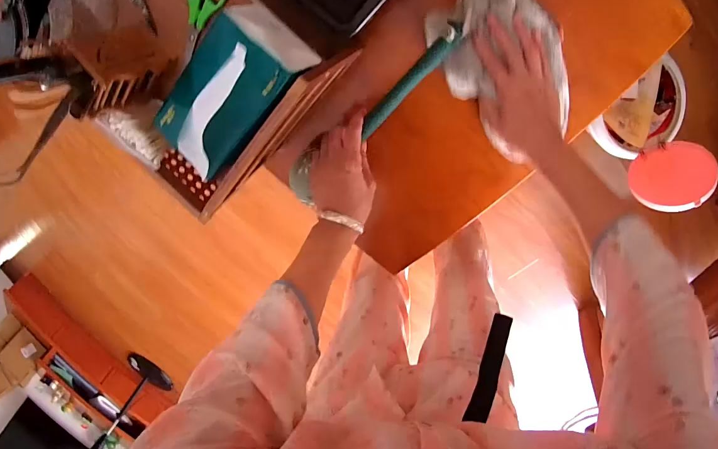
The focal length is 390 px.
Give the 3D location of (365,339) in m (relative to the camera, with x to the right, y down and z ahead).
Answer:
(0.011, 0.193, 0.626)

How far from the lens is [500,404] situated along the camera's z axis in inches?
20.05

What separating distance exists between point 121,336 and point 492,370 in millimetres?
2731

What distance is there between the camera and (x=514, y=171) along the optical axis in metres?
0.521

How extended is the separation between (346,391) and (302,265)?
0.244 meters

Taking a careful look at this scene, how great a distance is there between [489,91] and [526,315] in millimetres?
1129

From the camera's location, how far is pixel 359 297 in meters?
0.736

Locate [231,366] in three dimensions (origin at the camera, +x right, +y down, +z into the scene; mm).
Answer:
(-112, 130, 315)

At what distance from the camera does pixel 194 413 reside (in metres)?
0.244

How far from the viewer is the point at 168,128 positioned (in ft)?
1.087

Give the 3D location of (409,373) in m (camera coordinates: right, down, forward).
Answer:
(0.079, 0.232, 0.561)

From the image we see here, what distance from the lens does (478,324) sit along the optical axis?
608 millimetres

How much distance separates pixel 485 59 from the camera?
40.4cm

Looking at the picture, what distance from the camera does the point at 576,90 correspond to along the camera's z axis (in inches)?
16.19

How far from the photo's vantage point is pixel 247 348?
337 mm
